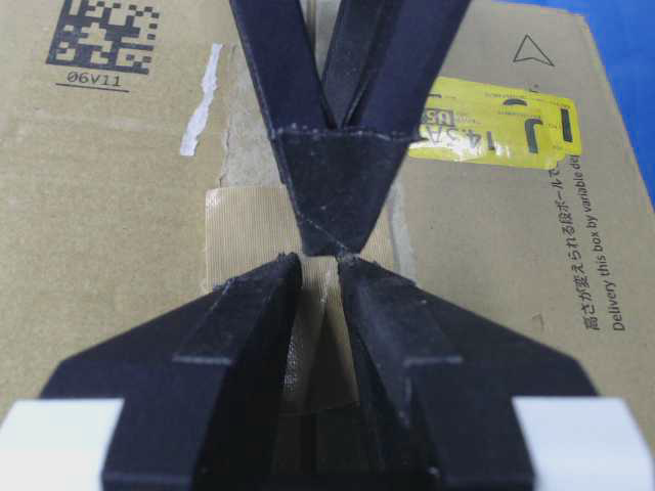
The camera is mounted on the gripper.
Not the pixel distance, the real one: how far is the spot at [28, 269] from the spot at [63, 239]?
Answer:
0.011 metres.
how far is the spot at [241, 239] from the spot at [500, 198] in real life
[a] 0.033 metres
[b] 0.077 metres
[c] 0.050 metres
Answer:
b
Quick one: depth of the spot at [500, 198]?
[a] 0.193 metres
[b] 0.096 metres
Answer:
a
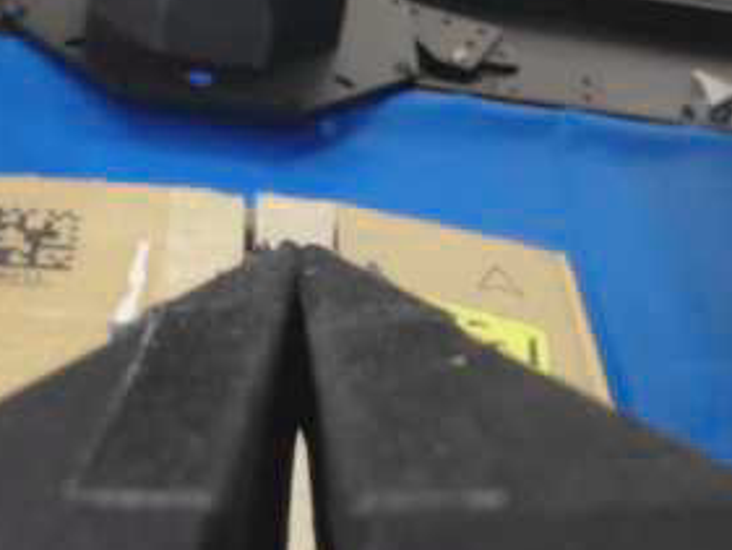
Not the pixel distance, the real one: how far is the spot at [631, 290] from the spot at [334, 181]?
[a] 0.067 metres
[b] 0.140 metres
Answer:
b
how far is the spot at [3, 277] from the spot at [725, 431] in real life
[a] 0.615 metres
[b] 1.201 metres
[c] 2.346 metres
[d] 0.315 metres
Answer:
d
Quick one: depth of the spot at [92, 16]?
[a] 0.809 metres
[b] 0.545 metres
Answer:
a
